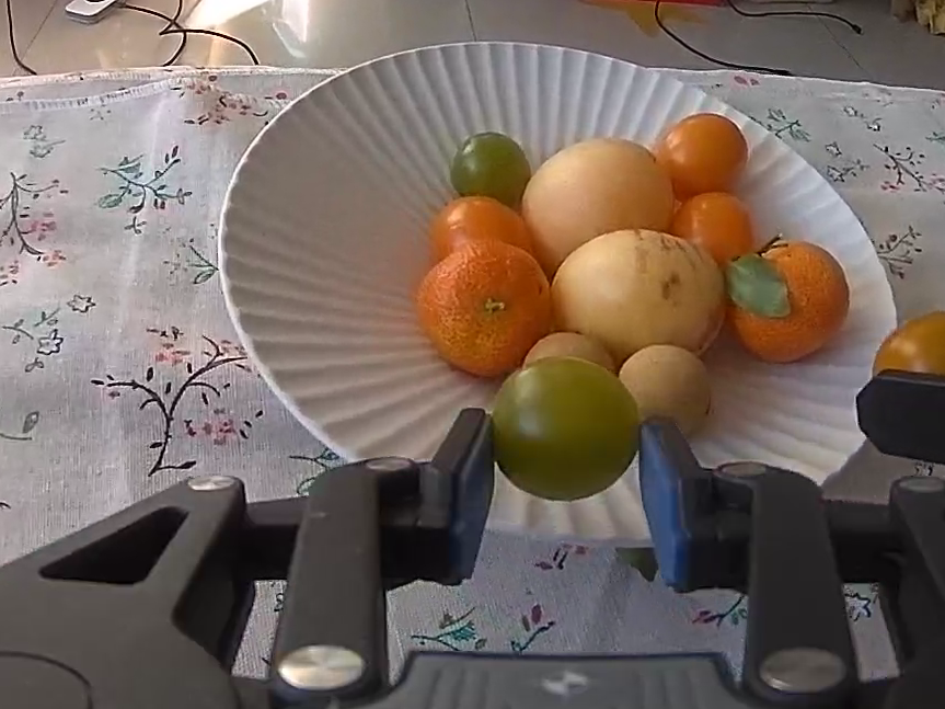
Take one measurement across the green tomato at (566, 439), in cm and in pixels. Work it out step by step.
Real size ≈ 2.7 cm
Edge pixels: (566, 357), (566, 501)
Size in pixels = 501 - 357 = 144 px
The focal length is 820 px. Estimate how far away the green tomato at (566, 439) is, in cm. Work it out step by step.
Distance = focal length * real size / size in pixels = 820 * 2.7 / 144 = 15.4 cm
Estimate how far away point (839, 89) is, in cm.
43.6
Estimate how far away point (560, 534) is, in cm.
17.0
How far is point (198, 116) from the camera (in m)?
0.30
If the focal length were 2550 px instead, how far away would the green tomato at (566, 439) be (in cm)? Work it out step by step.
Distance = focal length * real size / size in pixels = 2550 * 2.7 / 144 = 47.8 cm
